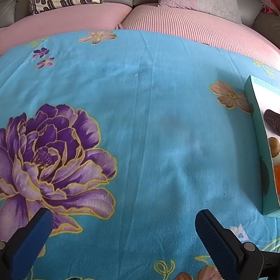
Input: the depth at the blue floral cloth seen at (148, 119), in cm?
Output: 20.8 centimetres
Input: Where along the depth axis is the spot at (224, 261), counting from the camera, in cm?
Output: 6.0 centimetres
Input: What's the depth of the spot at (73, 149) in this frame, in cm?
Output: 17.7 centimetres
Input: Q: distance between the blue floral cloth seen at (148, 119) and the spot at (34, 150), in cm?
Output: 14.2 centimetres
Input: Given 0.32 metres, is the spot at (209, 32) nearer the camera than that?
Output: No
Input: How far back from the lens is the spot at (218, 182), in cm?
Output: 16.8 centimetres
